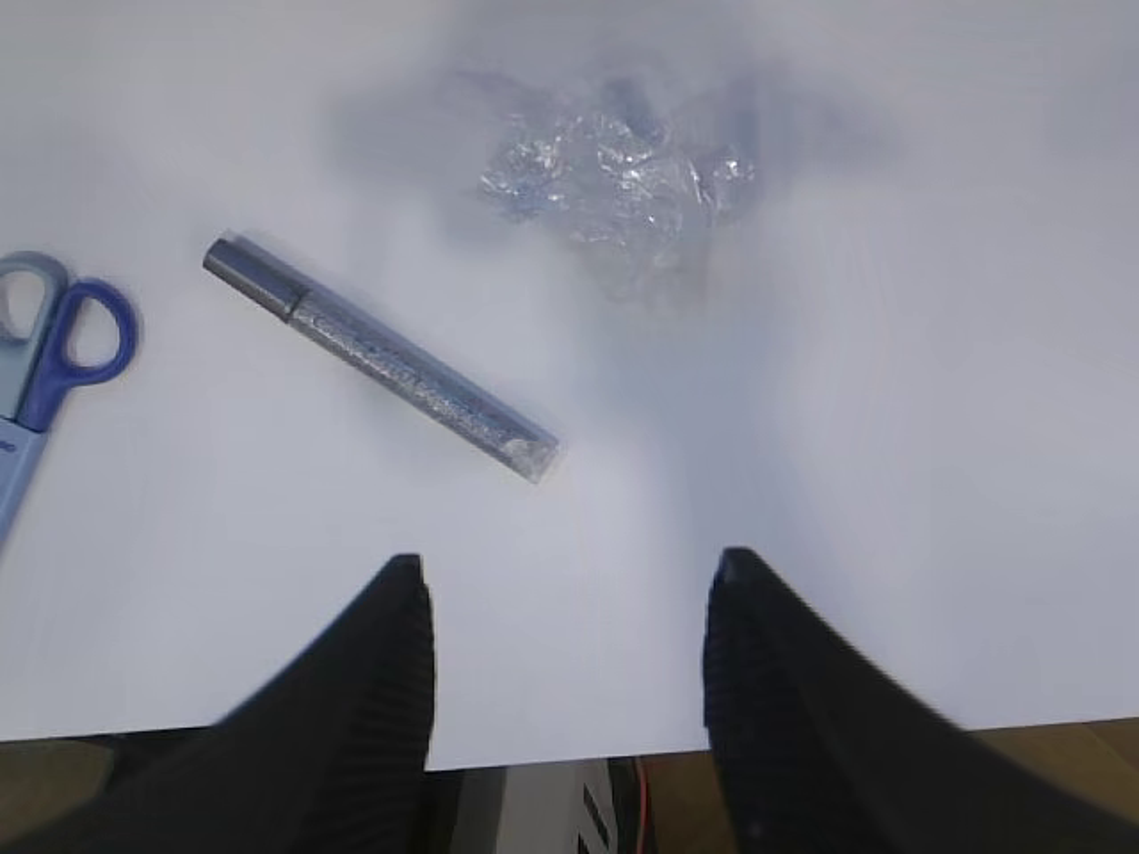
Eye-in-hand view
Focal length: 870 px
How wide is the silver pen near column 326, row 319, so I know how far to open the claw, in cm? about 1.8 cm
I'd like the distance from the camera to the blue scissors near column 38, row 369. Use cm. about 29.7 cm
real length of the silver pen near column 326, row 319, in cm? about 13.1 cm
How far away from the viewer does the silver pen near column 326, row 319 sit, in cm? about 28.7 cm
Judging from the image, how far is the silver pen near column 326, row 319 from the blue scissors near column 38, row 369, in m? about 0.101 m
